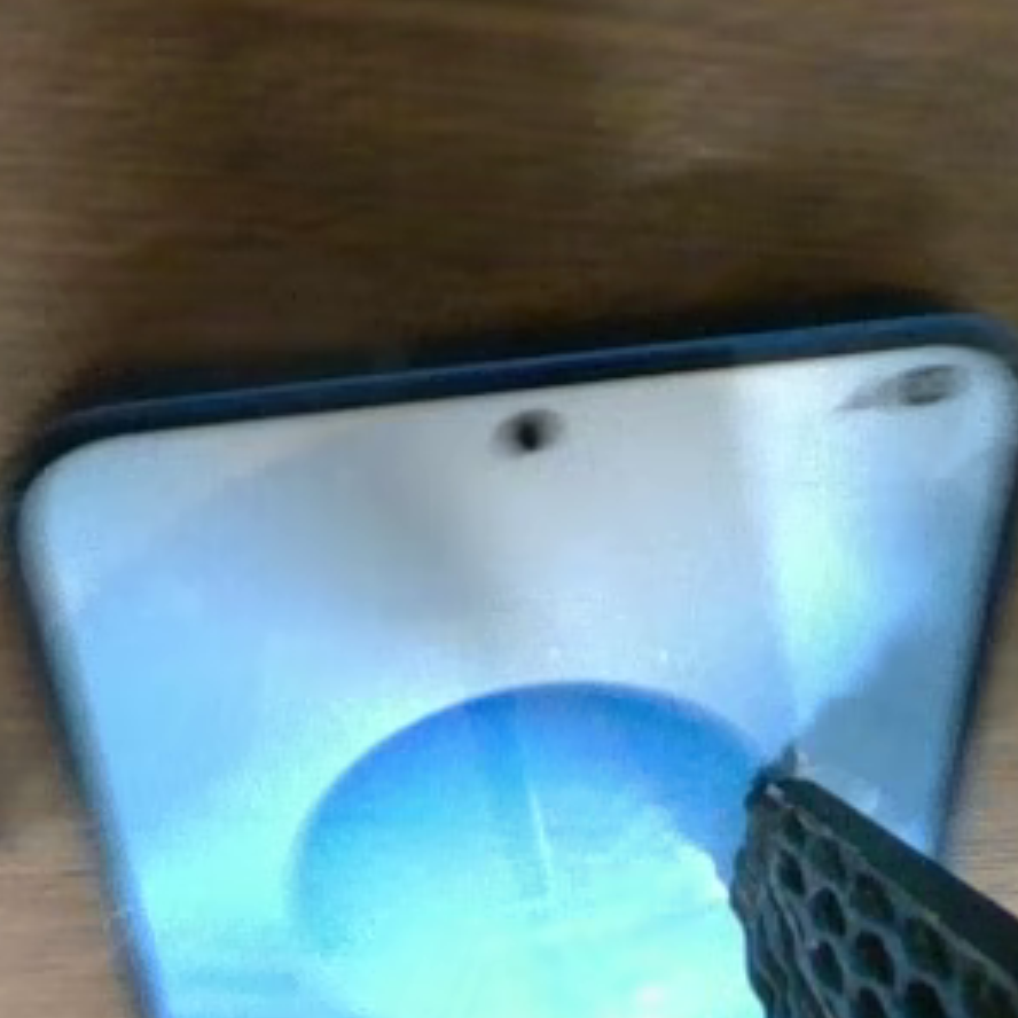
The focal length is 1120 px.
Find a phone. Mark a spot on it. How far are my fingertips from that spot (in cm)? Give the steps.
Where the fingertips would meet: at (366, 833), depth: about 9.5 cm
Phone: at (455, 603), depth: about 9.3 cm
Ahead = object depth - fingertip depth = 9.3 - 9.5 = -0.2 cm
Right of the fingertips: about 0.7 cm
Down from the fingertips: about -2.0 cm
Total distance = sqrt(ahead^2 + right^2 + down^2) = sqrt((-0.2)^2 + 0.7^2 + (-2.0)^2) = 2.1 cm
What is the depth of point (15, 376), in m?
0.09
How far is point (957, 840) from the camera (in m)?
0.12
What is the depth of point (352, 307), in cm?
8.5
